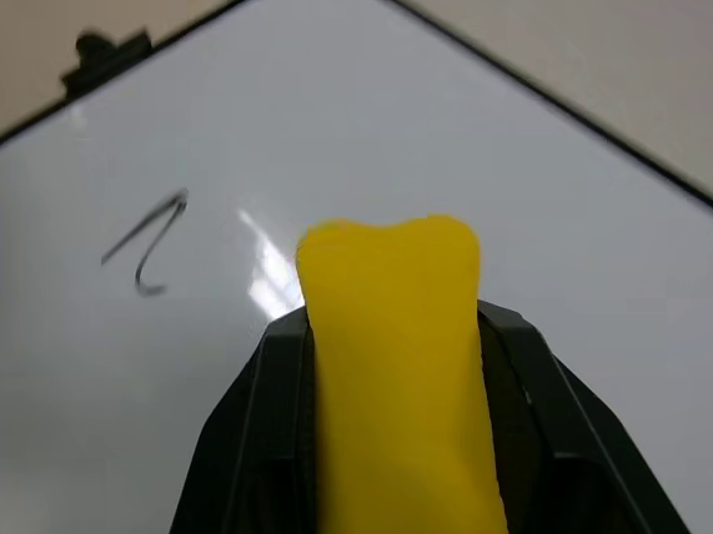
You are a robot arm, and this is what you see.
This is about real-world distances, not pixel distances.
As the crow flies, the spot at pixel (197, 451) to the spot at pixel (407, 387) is 0.033 meters.
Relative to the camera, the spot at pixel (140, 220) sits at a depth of 0.142 meters.
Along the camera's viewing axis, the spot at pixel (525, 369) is 0.072 meters out.
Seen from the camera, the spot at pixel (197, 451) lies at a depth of 0.062 meters.
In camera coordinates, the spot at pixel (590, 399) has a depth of 0.069 meters.
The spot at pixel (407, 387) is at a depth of 0.079 meters.
